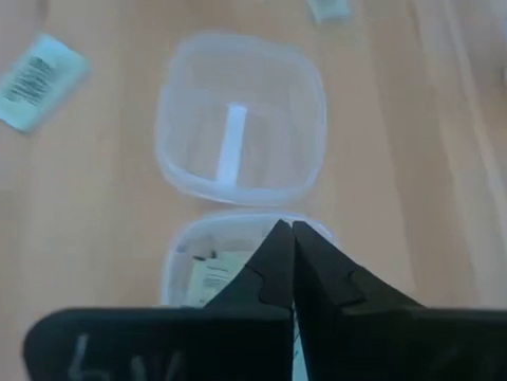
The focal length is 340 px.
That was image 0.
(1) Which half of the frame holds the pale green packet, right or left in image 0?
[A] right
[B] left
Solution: [B]
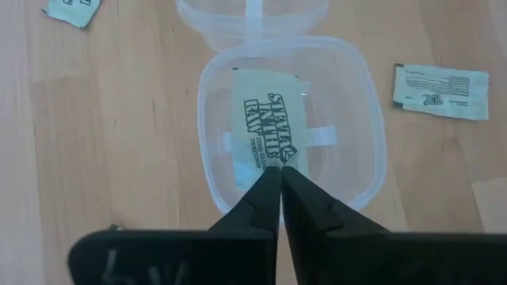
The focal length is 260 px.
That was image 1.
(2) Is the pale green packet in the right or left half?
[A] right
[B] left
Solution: [A]
